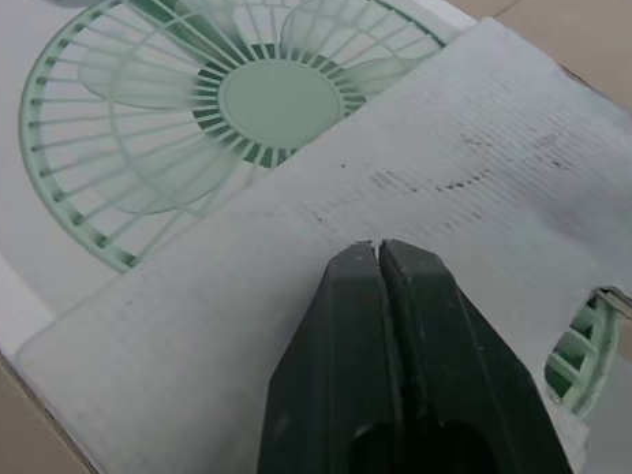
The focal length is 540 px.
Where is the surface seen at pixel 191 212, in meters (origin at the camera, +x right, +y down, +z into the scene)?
(-0.025, -0.005, 0.111)

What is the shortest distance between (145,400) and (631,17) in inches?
15.33

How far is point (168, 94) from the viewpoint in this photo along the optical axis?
12.8cm

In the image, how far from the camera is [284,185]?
11.7 centimetres

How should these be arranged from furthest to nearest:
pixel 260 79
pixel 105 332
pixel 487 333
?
pixel 260 79
pixel 105 332
pixel 487 333

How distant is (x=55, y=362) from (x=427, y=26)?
130 millimetres

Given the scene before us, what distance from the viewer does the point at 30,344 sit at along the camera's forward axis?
0.092 meters

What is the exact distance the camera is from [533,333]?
103 millimetres

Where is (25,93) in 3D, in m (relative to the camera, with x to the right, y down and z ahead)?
(-0.063, -0.031, 0.122)

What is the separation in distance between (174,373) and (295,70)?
83mm

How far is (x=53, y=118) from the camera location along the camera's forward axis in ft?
0.391

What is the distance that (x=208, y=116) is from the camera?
0.414ft

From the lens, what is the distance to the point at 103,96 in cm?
12.5

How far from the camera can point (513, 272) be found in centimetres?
11.1

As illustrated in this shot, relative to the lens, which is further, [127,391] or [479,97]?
[479,97]

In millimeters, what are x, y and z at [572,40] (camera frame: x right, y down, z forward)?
(156, -120, 320)

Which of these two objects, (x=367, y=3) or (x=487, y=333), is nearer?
(x=487, y=333)

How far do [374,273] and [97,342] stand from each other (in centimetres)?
4.7

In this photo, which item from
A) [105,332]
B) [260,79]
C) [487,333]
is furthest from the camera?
[260,79]

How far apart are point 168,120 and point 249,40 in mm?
36

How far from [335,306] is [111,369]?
0.137ft

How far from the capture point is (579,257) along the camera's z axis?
11.5cm

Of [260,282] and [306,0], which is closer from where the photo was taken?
[260,282]
